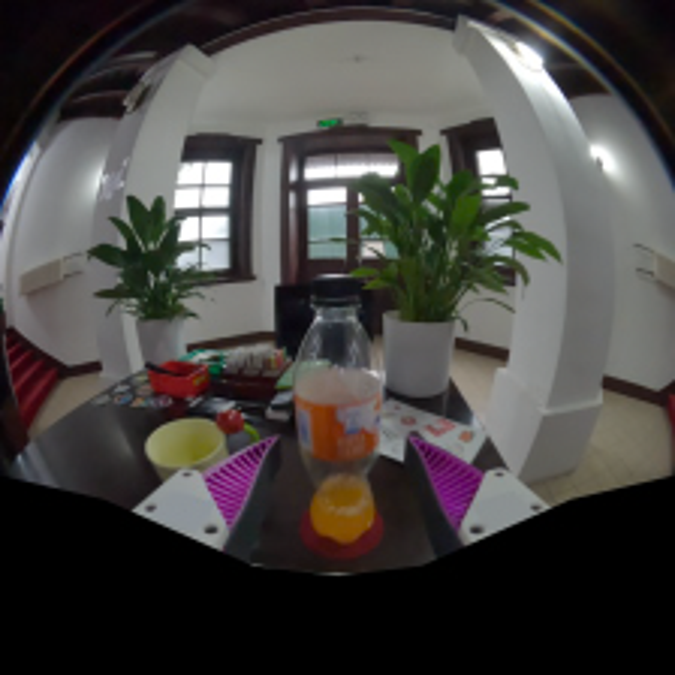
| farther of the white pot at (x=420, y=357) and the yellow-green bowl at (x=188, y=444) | the white pot |
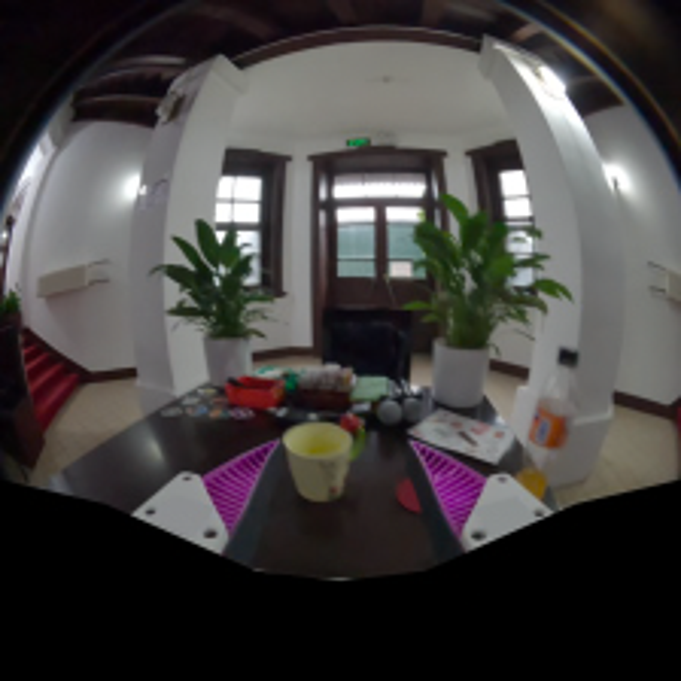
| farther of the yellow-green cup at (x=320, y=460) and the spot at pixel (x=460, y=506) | the yellow-green cup at (x=320, y=460) |
